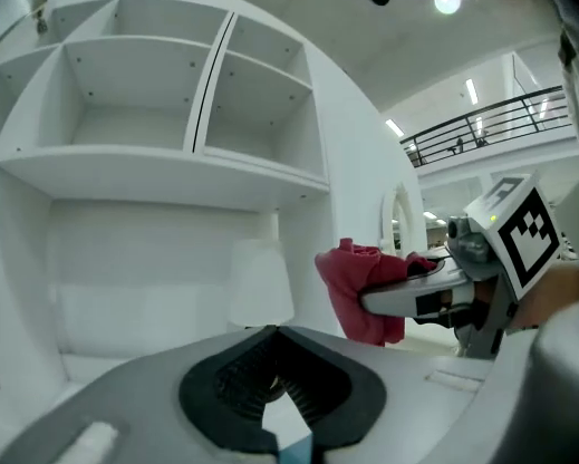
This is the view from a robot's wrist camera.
[request] Nearer to camera: the cloth located at (x=355, y=287), or the spot at pixel (x=319, y=105)?
[reply] The cloth located at (x=355, y=287).
[request] Nearer to camera: the spot at pixel (x=314, y=299), or the spot at pixel (x=274, y=283)?
[reply] The spot at pixel (x=274, y=283).
[request] Nearer to camera: the spot at pixel (x=348, y=113), or the spot at pixel (x=128, y=190)?
[reply] The spot at pixel (x=128, y=190).
[request] Nearer to camera: the spot at pixel (x=172, y=203), or the spot at pixel (x=235, y=158)?
[reply] The spot at pixel (x=235, y=158).
[request] Judging from the image, how far is the spot at pixel (x=314, y=299) from the cloth located at (x=355, y=287)? Measure in metres. No need to be exact.
[reply] 0.27 meters.
